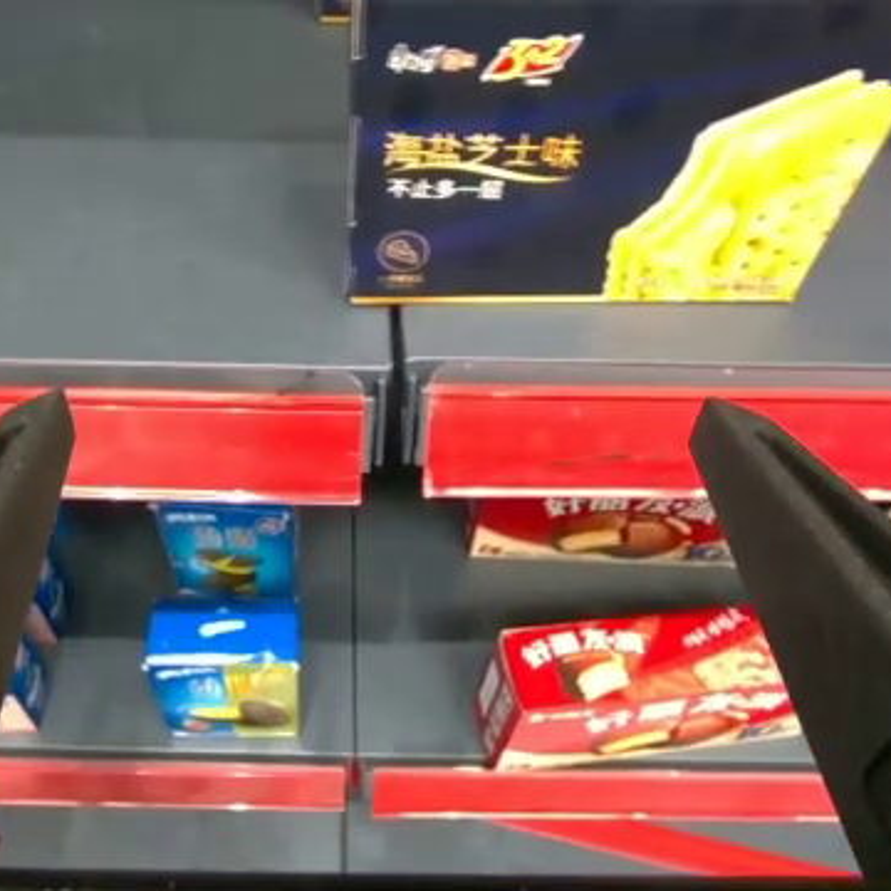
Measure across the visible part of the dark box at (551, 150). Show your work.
Real size ≈ 16.0 cm
Edges: (352, 150), (877, 150)
Size in the image = 877 - 352 = 525 px
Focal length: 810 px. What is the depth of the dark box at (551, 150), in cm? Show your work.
Depth = focal length × real size / size in the image = 810 × 16.0 / 525 = 24.7 cm
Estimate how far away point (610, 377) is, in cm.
27.4
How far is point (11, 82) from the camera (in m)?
0.385
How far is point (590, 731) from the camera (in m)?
0.533
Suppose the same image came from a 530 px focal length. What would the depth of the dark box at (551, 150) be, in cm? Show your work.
Depth = focal length × real size / size in the image = 530 × 16.0 / 525 = 16.2 cm
